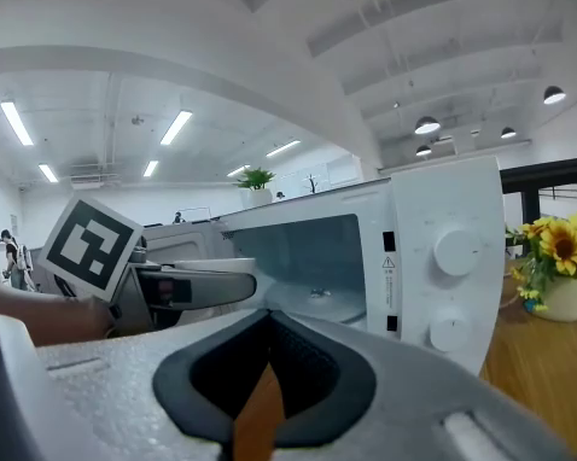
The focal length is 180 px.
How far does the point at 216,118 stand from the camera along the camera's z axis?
10.358 feet

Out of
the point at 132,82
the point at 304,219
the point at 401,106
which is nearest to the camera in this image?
the point at 304,219

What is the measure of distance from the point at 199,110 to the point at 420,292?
395.9cm

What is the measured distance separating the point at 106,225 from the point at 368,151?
15.638ft

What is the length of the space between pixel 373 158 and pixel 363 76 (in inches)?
77.32

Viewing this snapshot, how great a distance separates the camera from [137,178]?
4.281 meters

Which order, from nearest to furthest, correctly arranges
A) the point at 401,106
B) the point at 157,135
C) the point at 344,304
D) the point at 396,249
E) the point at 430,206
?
the point at 430,206, the point at 396,249, the point at 344,304, the point at 157,135, the point at 401,106

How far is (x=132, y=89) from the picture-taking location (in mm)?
1816

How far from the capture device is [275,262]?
0.538m

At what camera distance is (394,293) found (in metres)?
0.194

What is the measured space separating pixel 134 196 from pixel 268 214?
6.046m

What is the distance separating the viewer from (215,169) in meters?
5.020

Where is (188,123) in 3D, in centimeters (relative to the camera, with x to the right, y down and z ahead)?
(-200.7, -218.4, 307.3)

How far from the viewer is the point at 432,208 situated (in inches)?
5.31

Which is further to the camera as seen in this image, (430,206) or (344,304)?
(344,304)

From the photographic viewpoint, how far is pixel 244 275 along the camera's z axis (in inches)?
6.69

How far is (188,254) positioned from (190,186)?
5835mm

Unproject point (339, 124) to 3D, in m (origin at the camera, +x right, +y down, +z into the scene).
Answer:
(0.904, -1.801, 2.827)

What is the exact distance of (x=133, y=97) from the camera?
1.962 m

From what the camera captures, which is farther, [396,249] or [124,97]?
[124,97]

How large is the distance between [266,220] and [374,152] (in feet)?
16.525

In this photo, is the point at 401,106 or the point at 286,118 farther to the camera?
the point at 401,106

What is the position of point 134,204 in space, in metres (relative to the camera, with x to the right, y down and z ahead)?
(-4.450, -0.728, 4.249)
